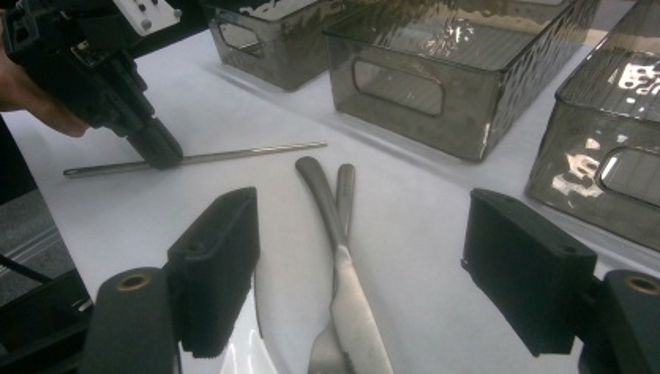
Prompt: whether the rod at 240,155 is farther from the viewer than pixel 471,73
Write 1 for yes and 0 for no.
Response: 1

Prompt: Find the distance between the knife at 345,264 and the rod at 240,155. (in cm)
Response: 15.4

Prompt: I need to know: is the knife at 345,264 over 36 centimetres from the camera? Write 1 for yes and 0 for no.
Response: 0

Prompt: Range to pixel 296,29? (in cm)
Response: 33.9

